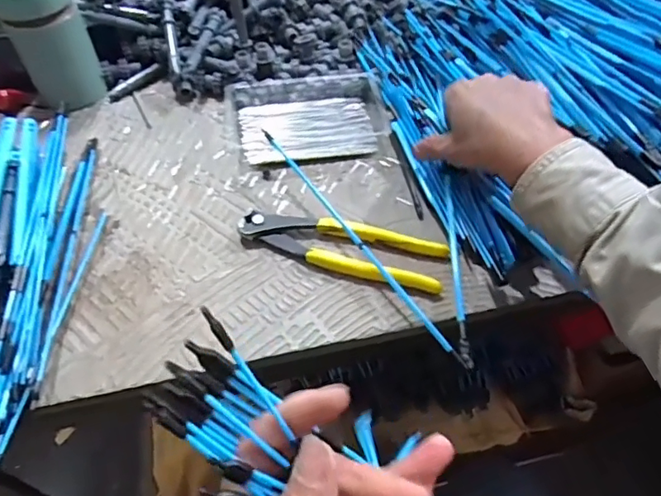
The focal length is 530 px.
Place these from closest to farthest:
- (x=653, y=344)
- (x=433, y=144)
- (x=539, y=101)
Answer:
(x=653, y=344)
(x=539, y=101)
(x=433, y=144)

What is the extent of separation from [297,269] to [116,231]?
0.508 ft

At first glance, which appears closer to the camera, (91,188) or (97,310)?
(97,310)

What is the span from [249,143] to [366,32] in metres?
0.181

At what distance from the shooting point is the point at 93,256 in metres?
0.422

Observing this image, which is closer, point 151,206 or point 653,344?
point 653,344

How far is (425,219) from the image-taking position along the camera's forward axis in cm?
44.5

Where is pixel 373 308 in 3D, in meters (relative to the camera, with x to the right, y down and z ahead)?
(0.032, 0.045, 0.392)

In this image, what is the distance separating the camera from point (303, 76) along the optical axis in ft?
1.775

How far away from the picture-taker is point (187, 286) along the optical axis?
15.98 inches

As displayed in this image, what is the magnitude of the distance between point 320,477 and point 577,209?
0.221 meters

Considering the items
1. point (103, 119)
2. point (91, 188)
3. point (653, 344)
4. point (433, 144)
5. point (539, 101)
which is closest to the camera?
point (653, 344)

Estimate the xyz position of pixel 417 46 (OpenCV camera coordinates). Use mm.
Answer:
(90, -206, 539)

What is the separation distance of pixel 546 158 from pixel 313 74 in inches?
11.37

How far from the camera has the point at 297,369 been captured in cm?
86.1

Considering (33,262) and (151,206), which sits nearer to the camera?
(33,262)

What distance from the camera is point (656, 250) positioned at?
0.881 feet

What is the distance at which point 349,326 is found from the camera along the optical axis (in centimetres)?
38.5

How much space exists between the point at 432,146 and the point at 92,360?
0.297 m

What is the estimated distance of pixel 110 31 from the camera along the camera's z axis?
551mm

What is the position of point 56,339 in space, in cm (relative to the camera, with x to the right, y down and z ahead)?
(-19.2, 6.4, 37.8)

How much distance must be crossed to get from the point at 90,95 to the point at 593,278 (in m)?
0.490

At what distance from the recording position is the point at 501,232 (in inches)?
16.13
